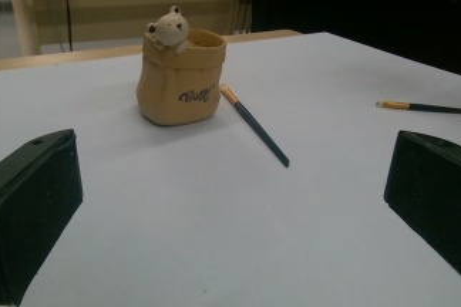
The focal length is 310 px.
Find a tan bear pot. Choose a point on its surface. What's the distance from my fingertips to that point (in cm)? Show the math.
Where the fingertips would meet: pixel (228, 153), depth: about 11.2 cm
Tan bear pot: pixel (178, 84), depth: about 27.3 cm
Ahead = object depth - fingertip depth = 27.3 - 11.2 = 16.1 cm
Right of the fingertips: about -2.9 cm
Down from the fingertips: about -5.2 cm
Straight-line distance = sqrt(ahead^2 + right^2 + down^2) = sqrt(16.1^2 + (-2.9)^2 + (-5.2)^2) = 17.2 cm
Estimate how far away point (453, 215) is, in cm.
7.4
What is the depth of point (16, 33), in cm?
259.8
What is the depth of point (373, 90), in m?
0.433
